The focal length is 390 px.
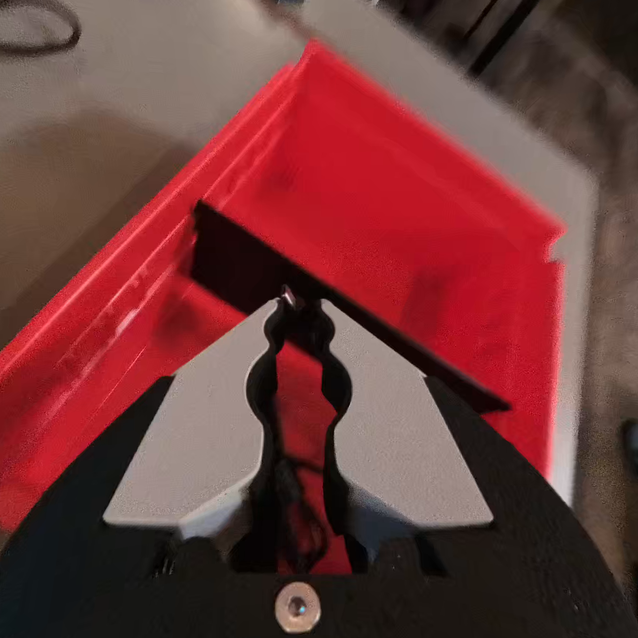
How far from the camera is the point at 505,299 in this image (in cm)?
28.1

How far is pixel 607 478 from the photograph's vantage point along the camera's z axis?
4.576ft

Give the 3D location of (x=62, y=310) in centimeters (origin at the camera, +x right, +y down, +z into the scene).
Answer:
(-8.6, -0.2, 12.5)

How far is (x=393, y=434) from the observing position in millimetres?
80

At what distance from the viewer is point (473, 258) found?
1.054ft

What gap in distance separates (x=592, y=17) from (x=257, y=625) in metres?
4.183

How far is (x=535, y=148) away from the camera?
560 mm

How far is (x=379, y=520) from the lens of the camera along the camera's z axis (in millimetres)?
66

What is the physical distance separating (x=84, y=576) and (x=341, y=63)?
0.938 feet

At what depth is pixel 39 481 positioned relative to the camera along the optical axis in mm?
175

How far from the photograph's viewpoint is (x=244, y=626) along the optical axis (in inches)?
1.81

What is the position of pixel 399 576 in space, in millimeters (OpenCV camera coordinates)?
(11, 36, 52)

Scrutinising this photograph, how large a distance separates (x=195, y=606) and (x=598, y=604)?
55 mm

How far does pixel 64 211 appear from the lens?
0.804ft

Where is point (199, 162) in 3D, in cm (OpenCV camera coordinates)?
(-5.4, -6.8, 17.4)
